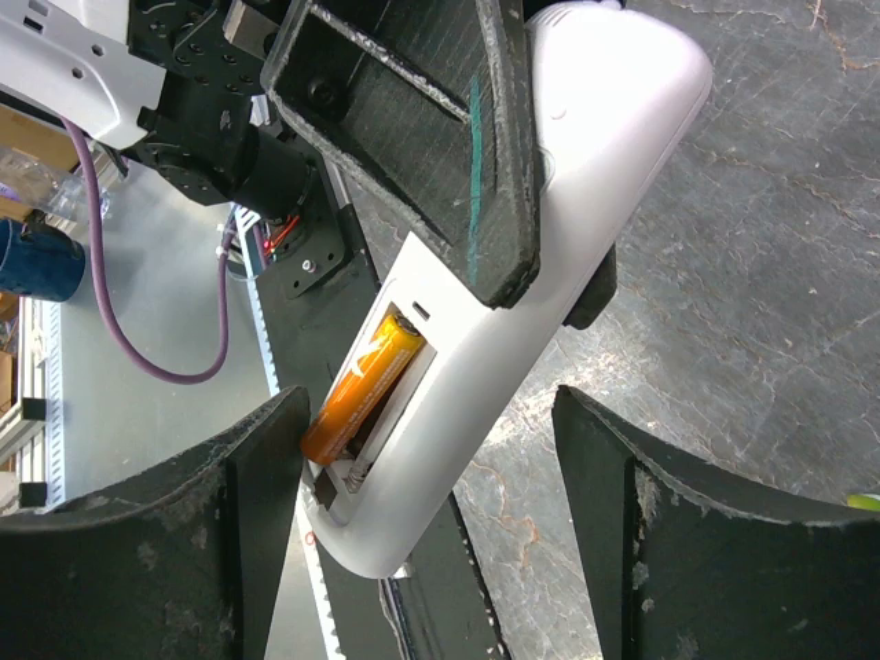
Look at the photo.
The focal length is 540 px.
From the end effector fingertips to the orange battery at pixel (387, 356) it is 2.9 centimeters.
